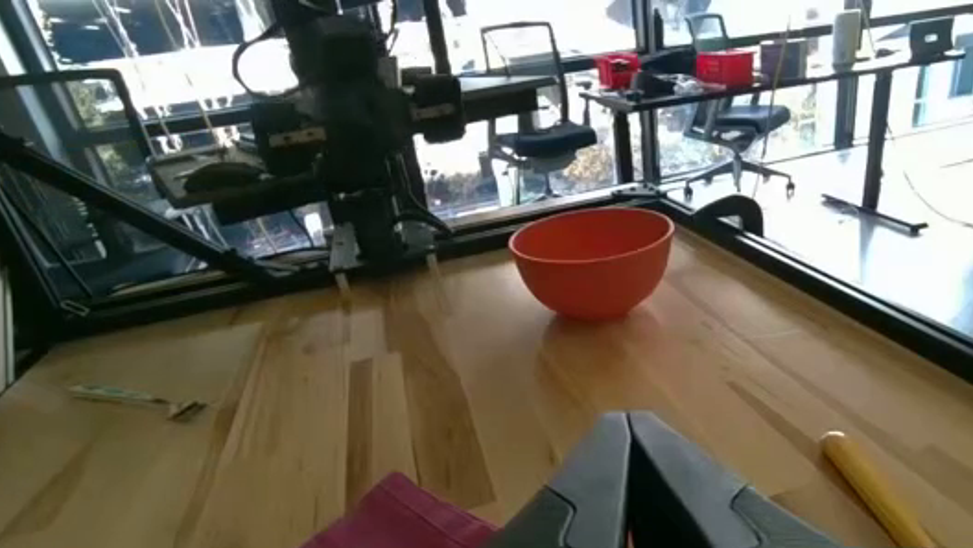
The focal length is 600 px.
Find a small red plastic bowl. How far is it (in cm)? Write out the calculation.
Pixel: (577, 275)
Opposite edges: (516, 264), (666, 264)
Size in the image = 666 - 516 = 150 px
Physical size ~ 12.9 cm
Depth = focal length * physical size / size in the image = 600 * 12.9 / 150 = 51.6 cm
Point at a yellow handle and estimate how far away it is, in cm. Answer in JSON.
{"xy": [848, 458], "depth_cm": 34.2}
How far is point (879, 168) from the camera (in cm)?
335.2
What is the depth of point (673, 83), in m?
2.618
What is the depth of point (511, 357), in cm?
51.0
